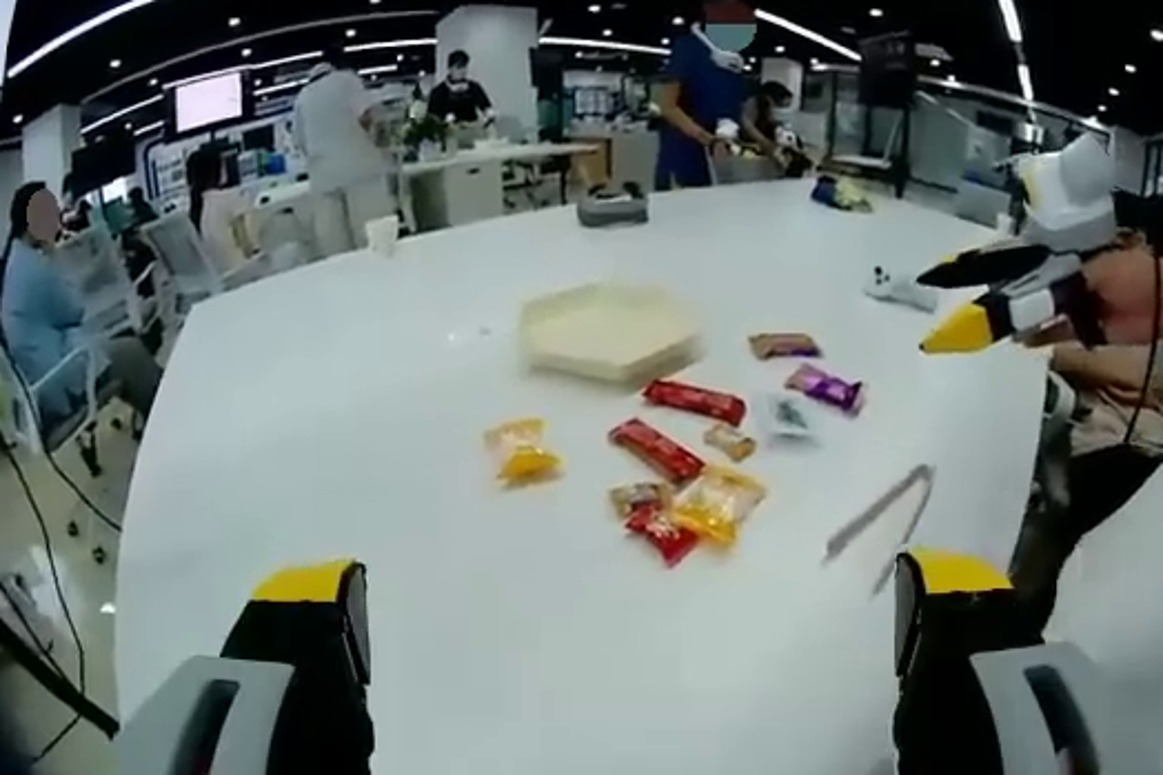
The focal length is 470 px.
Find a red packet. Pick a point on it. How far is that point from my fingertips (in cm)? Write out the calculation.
Where the fingertips would meet: pixel (613, 525), depth ≈ 12.4 cm
Red packet: pixel (722, 407), depth ≈ 42.2 cm
Ahead = object depth − fingertip depth = 42.2 − 12.4 = 29.8 cm
Right of the fingertips ≈ 9.4 cm
Down from the fingertips ≈ 0.8 cm
Distance = √(ahead² + right² + down²) = √(29.8² + 9.4² + 0.8²) = 31.3 cm
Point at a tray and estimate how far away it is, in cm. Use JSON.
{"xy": [613, 331], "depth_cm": 56.9}
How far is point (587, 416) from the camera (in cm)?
42.8
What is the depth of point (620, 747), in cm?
17.3
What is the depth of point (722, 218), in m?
1.15
